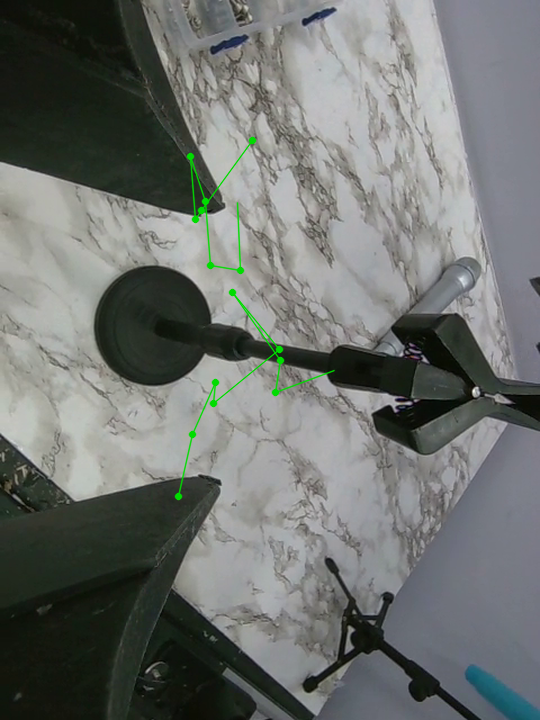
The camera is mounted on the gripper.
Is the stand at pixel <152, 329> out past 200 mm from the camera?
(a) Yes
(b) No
(a) Yes
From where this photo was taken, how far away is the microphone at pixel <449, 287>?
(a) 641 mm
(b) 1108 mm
(a) 641 mm
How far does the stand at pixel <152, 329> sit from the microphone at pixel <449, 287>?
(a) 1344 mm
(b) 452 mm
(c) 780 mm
(b) 452 mm
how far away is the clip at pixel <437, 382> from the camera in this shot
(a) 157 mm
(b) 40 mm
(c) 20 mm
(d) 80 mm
(a) 157 mm
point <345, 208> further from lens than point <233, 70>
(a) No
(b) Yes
(b) Yes
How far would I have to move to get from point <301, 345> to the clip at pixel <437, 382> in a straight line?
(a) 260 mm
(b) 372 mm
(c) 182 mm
(b) 372 mm
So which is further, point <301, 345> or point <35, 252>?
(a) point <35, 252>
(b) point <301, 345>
(b) point <301, 345>
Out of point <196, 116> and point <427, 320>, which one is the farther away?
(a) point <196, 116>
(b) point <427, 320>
(a) point <196, 116>
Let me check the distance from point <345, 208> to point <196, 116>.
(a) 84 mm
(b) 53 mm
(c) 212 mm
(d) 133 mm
(c) 212 mm
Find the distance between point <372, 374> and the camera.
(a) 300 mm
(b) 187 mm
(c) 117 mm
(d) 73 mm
(b) 187 mm
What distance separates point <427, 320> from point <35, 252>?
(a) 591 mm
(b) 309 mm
(b) 309 mm
